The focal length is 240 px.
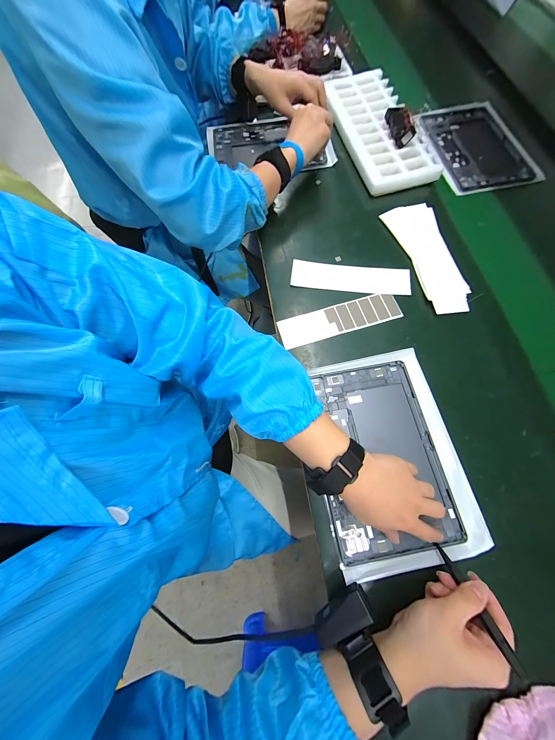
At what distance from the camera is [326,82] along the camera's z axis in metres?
0.58

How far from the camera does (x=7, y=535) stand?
12.9 centimetres

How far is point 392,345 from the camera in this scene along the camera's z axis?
397 millimetres

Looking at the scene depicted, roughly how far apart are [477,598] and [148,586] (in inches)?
13.05

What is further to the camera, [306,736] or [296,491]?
[296,491]

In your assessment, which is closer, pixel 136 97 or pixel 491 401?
pixel 136 97

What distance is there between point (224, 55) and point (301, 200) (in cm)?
36.5

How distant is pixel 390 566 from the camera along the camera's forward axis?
30.2 centimetres

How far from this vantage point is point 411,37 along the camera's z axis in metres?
0.84

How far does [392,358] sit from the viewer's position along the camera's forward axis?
0.39 metres

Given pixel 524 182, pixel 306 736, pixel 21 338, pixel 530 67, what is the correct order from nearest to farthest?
1. pixel 21 338
2. pixel 306 736
3. pixel 524 182
4. pixel 530 67

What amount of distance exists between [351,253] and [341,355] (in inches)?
8.65

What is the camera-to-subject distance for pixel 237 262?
690 millimetres

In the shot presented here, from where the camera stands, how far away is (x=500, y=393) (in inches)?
14.49

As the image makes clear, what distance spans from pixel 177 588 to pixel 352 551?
0.96 metres

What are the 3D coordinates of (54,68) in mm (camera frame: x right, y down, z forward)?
(-262, -354, 278)

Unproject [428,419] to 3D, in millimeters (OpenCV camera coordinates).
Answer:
(230, 75, 359)

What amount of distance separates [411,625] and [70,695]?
0.972 feet

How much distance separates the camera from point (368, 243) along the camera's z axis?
0.47 meters

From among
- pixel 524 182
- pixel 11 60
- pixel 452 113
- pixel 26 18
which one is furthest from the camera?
pixel 452 113

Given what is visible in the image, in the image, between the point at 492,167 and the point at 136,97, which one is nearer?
the point at 136,97

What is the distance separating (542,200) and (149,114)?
0.77 metres

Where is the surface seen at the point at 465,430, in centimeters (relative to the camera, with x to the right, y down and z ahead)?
(28.4, 9.1, 35.7)
